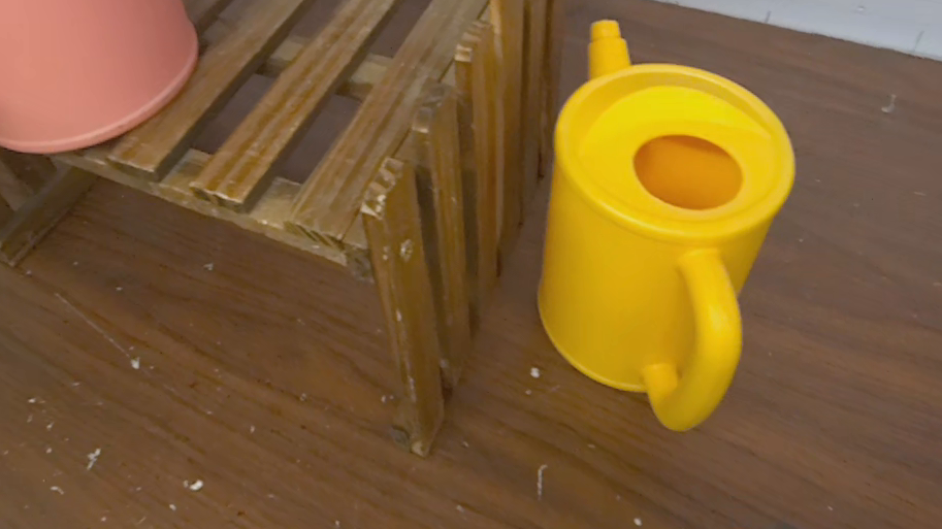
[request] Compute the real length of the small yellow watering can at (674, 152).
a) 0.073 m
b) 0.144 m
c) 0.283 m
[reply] b) 0.144 m
